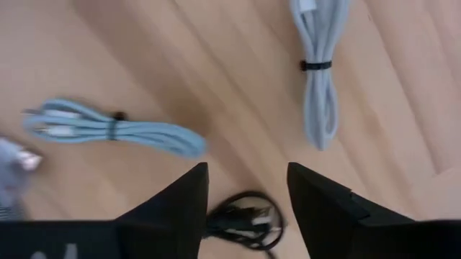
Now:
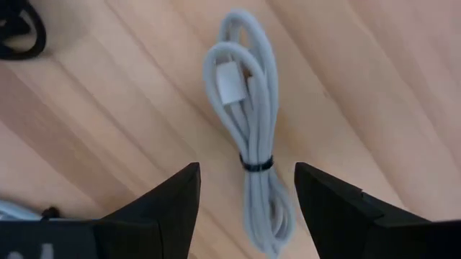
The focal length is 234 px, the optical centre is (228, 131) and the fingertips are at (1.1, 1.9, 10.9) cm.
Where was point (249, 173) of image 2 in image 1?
[313, 71]
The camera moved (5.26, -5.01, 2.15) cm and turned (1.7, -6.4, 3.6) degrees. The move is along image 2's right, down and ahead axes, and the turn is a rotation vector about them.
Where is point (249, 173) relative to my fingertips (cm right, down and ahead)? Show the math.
In image 1: (313, 71)
Lens distortion: small
With the camera's turn undone = (313, 71) rotated by (-1.7, 6.4, -3.6) degrees = (339, 69)
Shift in y = 69 − 173 = -104 px
Pixels from centre = 69 − 131 = -62 px
Depth = (focal length × move down − pixels from centre × move ahead) ÷ shift = (234 × (-5.01) − (-62) × 2.15) ÷ (-104) = (-1172.34 − (-133.3)) ÷ (-104) = -1039.04 ÷ (-104) = 10.0 cm
Right of the camera = (x − centre x) × depth ÷ focal length = (249 − 228) × 10.0 ÷ 234 = 0.9 cm
Down from the camera = (y − centre y) × depth ÷ focal length = (173 − 131) × 10.0 ÷ 234 = 1.8 cm
From the fingertips = (right, down, depth) − fingertips = (0.9, 1.8, 10.0) − (1.1, 1.9, 10.9) = (-0.2, -0.1, -0.9) cm
Between the fingers? yes
